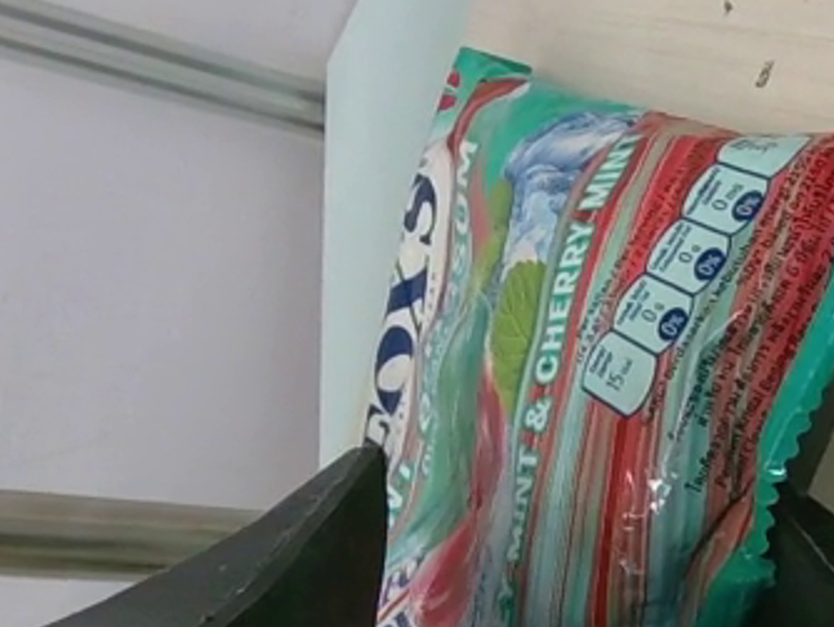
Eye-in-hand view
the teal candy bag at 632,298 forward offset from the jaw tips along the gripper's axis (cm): 1.0
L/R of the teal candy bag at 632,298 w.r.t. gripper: right
